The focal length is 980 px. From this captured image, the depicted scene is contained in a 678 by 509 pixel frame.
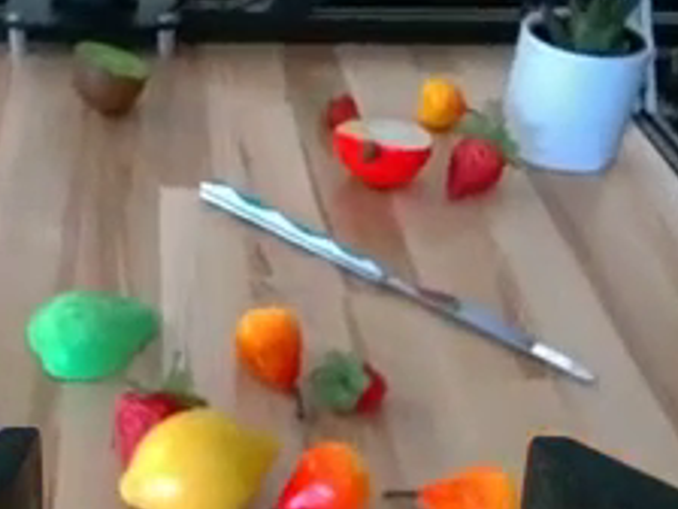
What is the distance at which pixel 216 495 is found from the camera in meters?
0.348

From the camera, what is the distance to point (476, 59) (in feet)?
2.465

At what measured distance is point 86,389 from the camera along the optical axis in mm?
421

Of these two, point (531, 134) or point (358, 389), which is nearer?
point (358, 389)

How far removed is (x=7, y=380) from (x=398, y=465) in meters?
0.174

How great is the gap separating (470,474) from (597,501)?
0.290 m

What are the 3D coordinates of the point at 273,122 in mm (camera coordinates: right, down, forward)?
(-44, -84, 640)

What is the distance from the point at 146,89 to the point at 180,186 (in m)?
0.128

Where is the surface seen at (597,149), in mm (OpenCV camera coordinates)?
(151, -61, 618)

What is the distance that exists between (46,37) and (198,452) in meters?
0.449

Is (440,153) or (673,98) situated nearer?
(440,153)

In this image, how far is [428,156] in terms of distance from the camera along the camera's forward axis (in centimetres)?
57.2

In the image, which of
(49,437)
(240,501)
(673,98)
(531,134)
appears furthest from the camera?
(673,98)

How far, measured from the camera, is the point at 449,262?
534mm

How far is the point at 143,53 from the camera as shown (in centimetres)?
70.9

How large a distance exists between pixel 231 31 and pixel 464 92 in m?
0.176

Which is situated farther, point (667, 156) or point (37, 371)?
point (667, 156)

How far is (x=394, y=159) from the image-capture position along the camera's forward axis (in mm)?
566

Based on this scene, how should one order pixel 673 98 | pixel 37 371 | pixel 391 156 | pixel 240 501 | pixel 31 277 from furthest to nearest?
pixel 673 98 → pixel 391 156 → pixel 31 277 → pixel 37 371 → pixel 240 501

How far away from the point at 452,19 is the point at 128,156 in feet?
0.975

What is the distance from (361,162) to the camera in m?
0.573

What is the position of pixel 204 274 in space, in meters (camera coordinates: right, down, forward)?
(-0.070, 0.010, 0.499)

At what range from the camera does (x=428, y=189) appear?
23.26 inches
